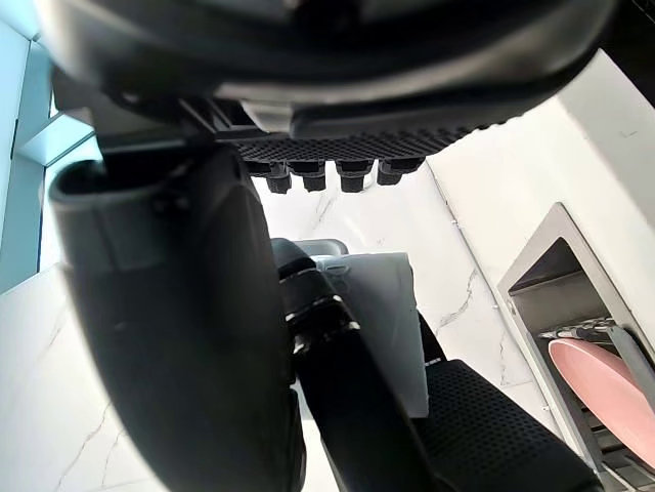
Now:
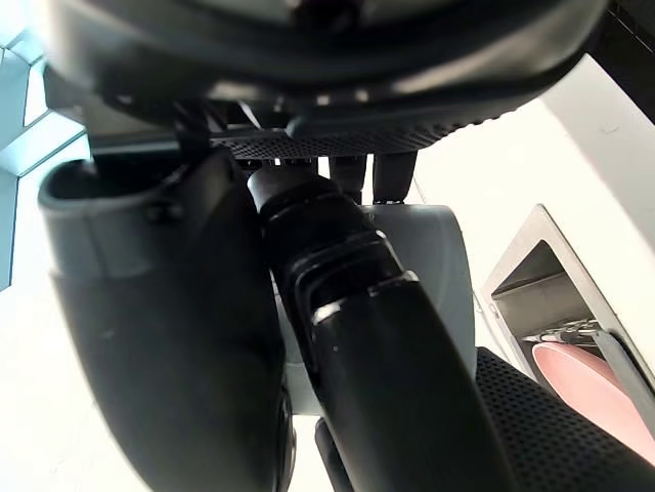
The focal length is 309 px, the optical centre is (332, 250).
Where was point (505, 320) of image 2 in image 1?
[521, 316]
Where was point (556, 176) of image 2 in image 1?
[575, 176]
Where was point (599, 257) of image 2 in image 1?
[615, 256]
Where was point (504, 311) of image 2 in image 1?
[520, 307]
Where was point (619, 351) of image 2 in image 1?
[633, 347]
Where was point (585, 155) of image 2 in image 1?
[604, 157]
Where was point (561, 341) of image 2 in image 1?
[577, 337]
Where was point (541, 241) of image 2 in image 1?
[560, 238]
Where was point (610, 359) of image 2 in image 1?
[624, 355]
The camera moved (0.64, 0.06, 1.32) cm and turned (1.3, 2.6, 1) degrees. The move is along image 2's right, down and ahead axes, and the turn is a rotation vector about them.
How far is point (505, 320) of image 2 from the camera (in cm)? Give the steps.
In image 1: (521, 316)
Lens distortion: small
Without the rotation = (521, 316) rotated by (-1.3, -2.6, -1) degrees = (504, 318)
Parallax in y = 318 - 320 = -2 px, too small to triangulate
Estimated depth ~ 50.1 cm
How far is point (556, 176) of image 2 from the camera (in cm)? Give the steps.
In image 1: (575, 176)
Lens distortion: small
Without the rotation = (575, 176) rotated by (-1.3, -2.6, -1) degrees = (551, 182)
Parallax in y = 182 - 176 = 6 px, too small to triangulate
Estimated depth ~ 19.1 cm
